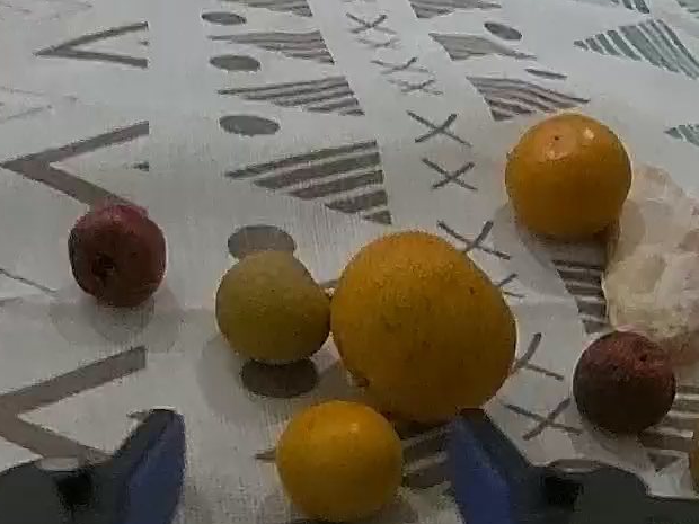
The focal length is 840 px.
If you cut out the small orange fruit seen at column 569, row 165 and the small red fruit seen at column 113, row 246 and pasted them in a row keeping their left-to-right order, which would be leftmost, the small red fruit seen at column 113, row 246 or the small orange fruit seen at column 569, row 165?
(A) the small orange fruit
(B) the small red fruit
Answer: B
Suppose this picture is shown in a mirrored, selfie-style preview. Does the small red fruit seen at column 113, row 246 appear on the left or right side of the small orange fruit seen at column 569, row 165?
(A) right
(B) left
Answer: A
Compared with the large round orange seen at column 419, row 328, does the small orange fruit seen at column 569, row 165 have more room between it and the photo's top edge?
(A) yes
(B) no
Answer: B
